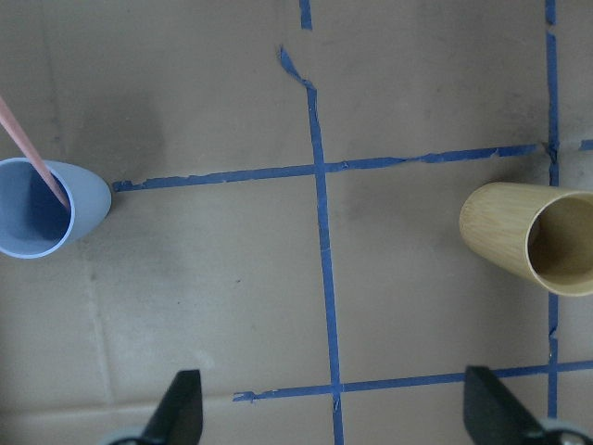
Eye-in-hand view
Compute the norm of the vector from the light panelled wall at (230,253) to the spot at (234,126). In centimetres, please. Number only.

Can't see any light panelled wall

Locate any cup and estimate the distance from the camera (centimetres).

(41,209), 39.8 cm

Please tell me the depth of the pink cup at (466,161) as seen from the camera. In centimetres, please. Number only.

Not found

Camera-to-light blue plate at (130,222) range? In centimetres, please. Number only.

Light blue plate not visible

